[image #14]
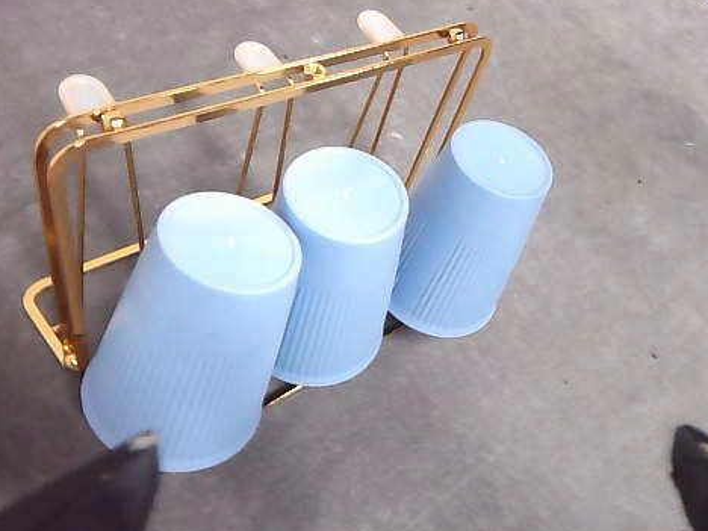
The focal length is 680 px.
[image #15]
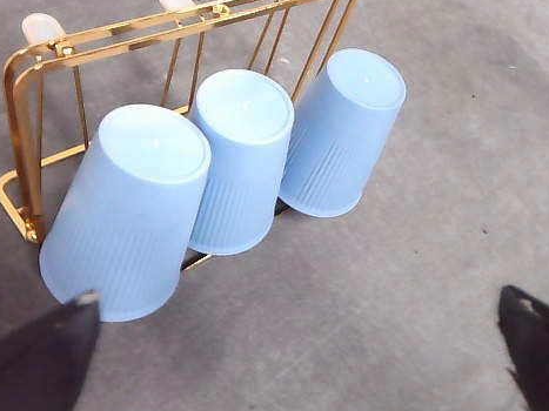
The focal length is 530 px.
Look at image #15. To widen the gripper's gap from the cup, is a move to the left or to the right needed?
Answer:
right
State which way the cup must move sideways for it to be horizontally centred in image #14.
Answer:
right
